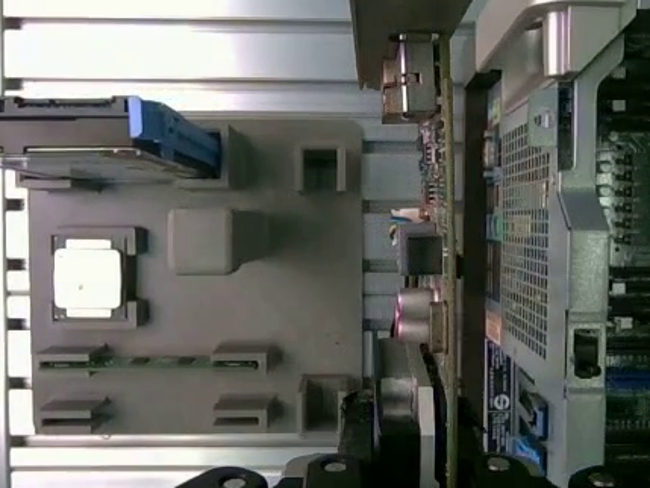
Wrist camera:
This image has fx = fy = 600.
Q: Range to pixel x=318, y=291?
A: 39.7 cm
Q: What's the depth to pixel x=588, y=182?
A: 23.9 cm
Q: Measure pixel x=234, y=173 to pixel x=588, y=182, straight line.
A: 21.0 cm
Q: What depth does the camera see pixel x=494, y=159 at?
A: 35.5 cm
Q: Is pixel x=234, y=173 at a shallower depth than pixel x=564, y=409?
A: Nope
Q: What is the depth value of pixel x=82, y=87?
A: 41.2 cm
